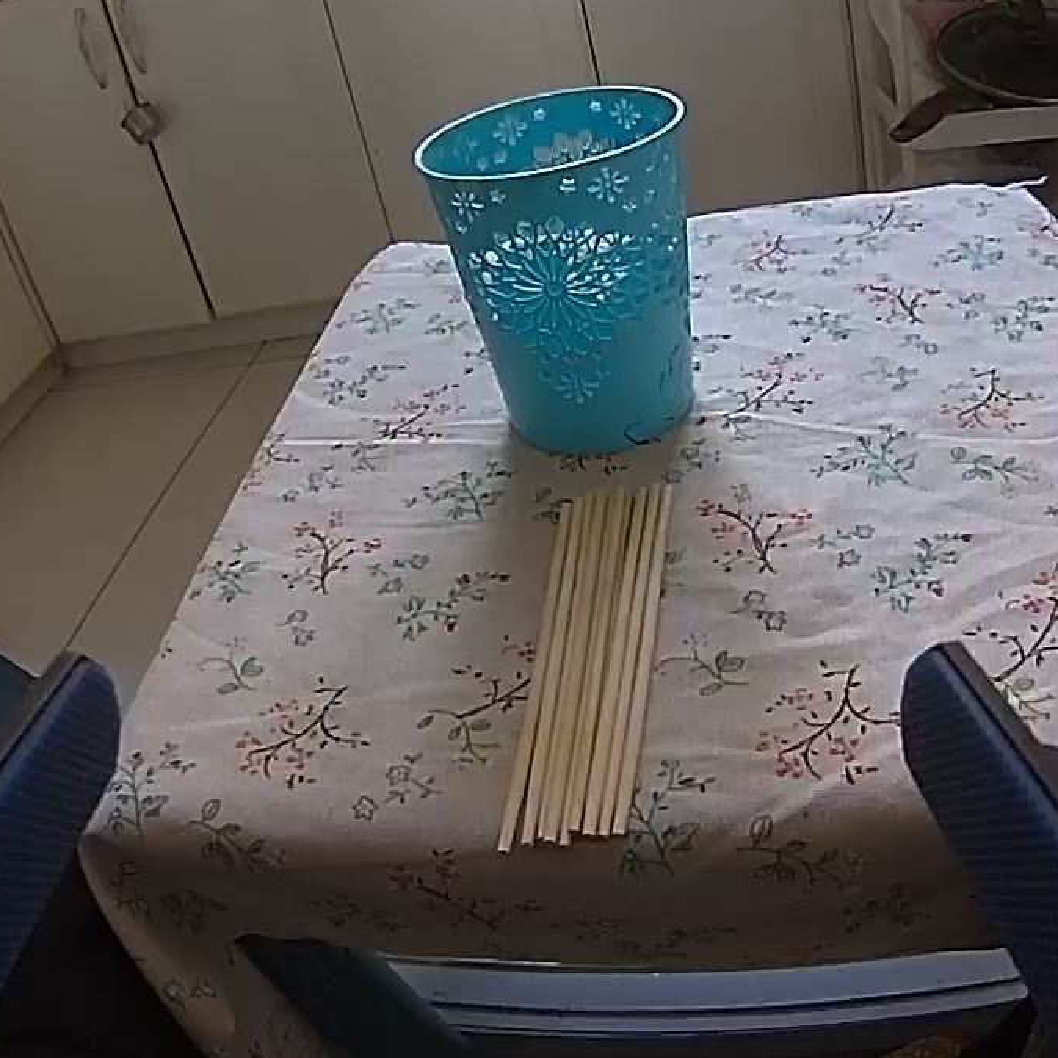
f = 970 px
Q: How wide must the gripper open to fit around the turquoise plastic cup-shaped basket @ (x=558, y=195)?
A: 10.8 cm
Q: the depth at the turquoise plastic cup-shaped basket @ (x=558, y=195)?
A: 40.6 cm
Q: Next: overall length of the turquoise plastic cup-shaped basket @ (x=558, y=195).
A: 19.4 cm
